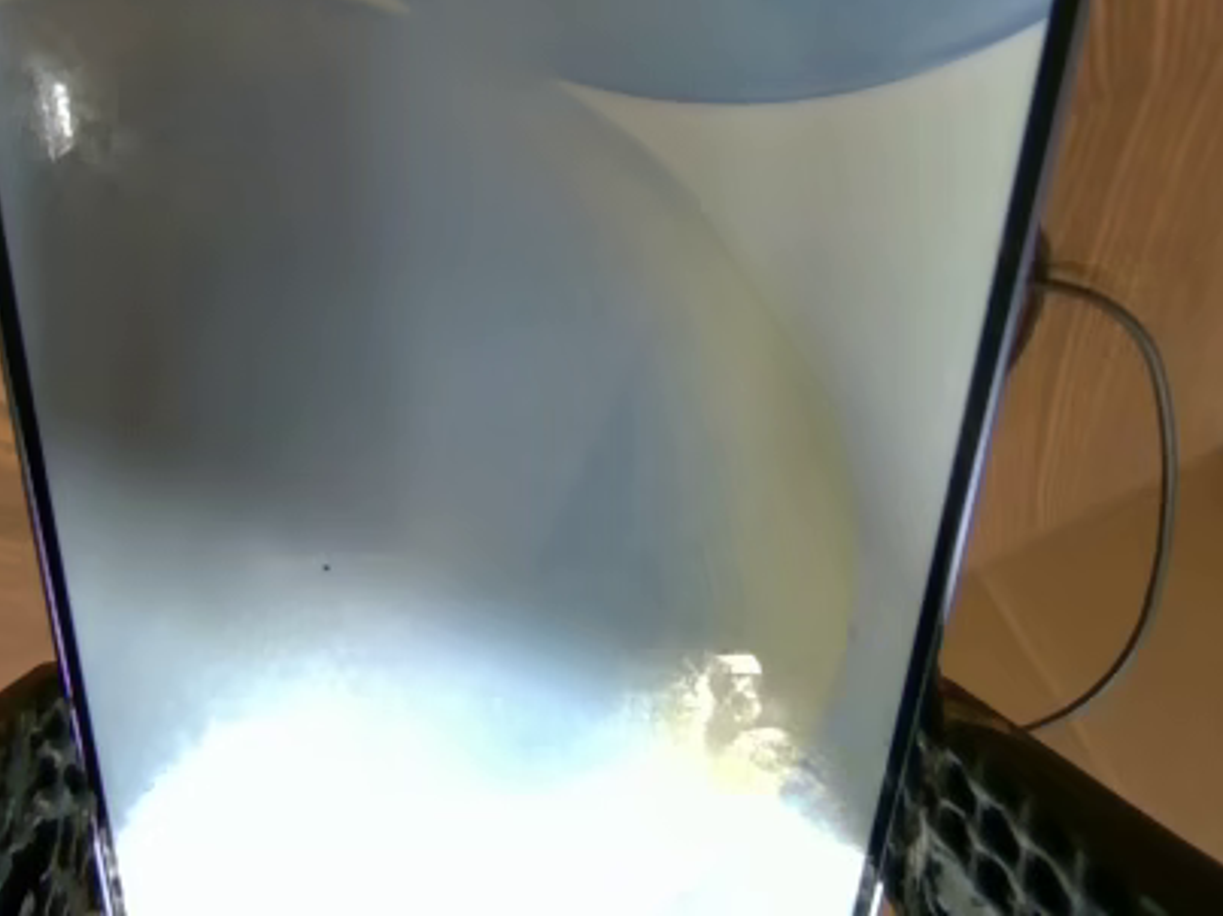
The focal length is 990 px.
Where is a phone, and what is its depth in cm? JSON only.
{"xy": [511, 131], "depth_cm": 6.4}
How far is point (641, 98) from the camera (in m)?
0.063
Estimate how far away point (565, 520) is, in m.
0.075
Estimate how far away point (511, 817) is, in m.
0.086
